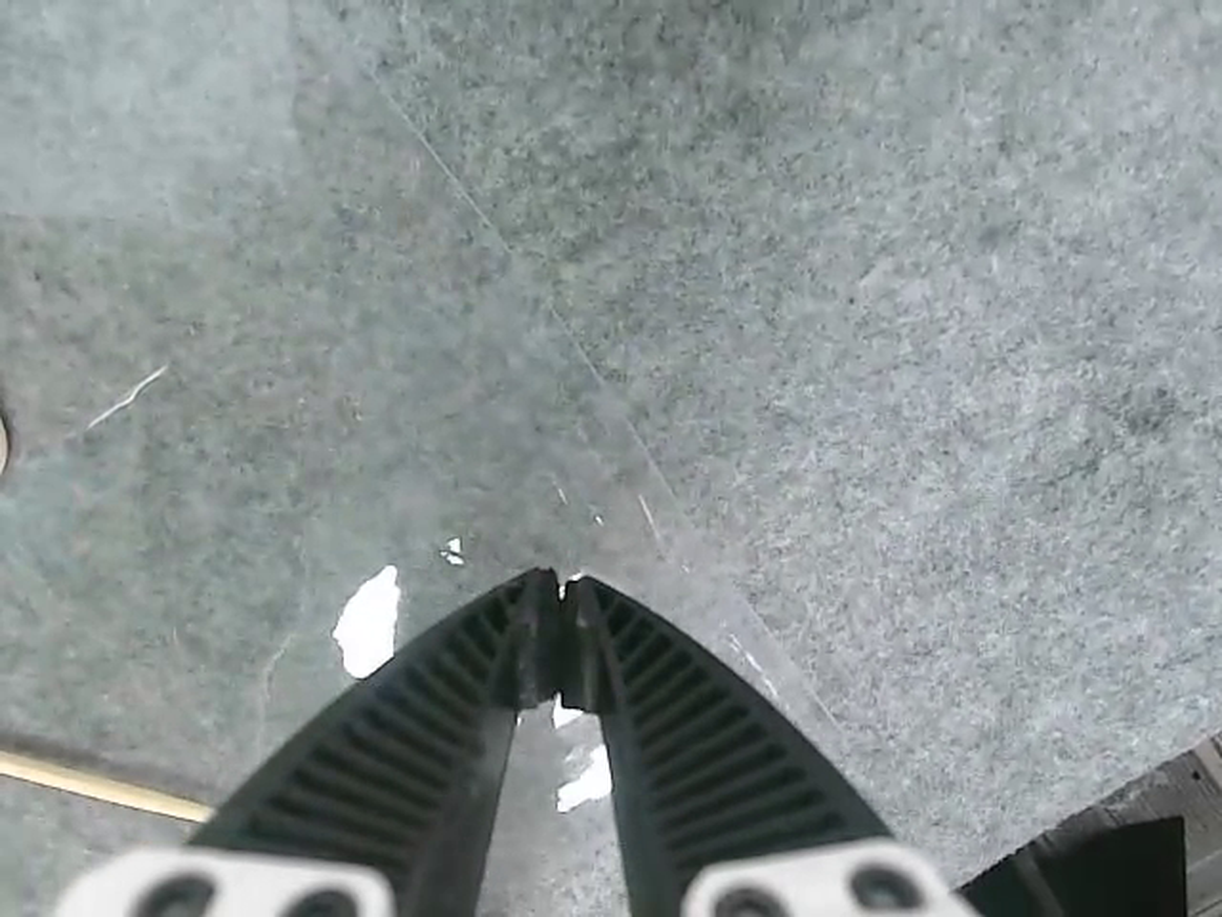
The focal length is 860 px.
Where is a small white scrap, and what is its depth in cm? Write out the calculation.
Position in the image: (363, 631)
Edges: (340, 617), (395, 624)
Span in pixels = sqrt((395 - 340)^2 + (624 - 617)^2) = 55 px
True span: about 1.5 cm
Distance = focal length * true span / span in pixels = 860 * 1.5 / 55 = 23.5 cm
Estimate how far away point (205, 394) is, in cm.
22.1
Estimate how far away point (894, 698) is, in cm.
25.3
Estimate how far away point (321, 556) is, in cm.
23.6
